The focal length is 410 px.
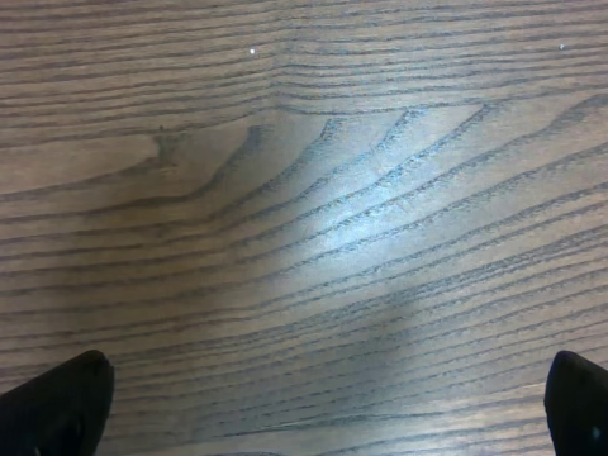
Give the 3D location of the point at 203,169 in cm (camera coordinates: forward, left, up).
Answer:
(16.1, 3.9, 2.3)

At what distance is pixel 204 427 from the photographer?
164mm

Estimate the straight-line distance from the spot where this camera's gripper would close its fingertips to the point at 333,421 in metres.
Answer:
0.084

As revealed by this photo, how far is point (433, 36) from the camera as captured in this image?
0.162m

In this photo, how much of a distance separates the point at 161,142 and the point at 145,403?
0.102 meters

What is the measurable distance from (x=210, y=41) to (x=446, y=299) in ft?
0.454

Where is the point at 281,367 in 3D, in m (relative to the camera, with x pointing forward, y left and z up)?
(0.165, 0.009, -0.056)

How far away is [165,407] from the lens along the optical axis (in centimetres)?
16.3

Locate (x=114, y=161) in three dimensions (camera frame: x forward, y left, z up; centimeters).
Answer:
(16.0, 7.2, 2.5)

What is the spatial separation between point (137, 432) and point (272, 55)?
0.515ft

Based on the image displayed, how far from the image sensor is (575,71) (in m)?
0.165

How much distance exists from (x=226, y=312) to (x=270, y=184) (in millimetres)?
53

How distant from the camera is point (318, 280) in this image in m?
0.164

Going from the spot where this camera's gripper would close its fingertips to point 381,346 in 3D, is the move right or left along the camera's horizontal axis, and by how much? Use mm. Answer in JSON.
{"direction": "right", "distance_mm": 29}

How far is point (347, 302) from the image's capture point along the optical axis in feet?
0.540

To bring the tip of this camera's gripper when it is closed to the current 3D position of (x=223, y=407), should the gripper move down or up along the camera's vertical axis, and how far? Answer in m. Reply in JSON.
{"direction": "down", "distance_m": 0.037}

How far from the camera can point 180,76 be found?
0.159 meters

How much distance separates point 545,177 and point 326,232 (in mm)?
94

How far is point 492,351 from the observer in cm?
16.8

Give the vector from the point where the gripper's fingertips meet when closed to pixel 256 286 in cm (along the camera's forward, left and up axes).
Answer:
(6.8, 2.2, 1.1)

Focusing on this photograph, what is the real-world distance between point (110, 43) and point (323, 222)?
0.346ft

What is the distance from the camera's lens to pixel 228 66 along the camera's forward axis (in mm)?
160
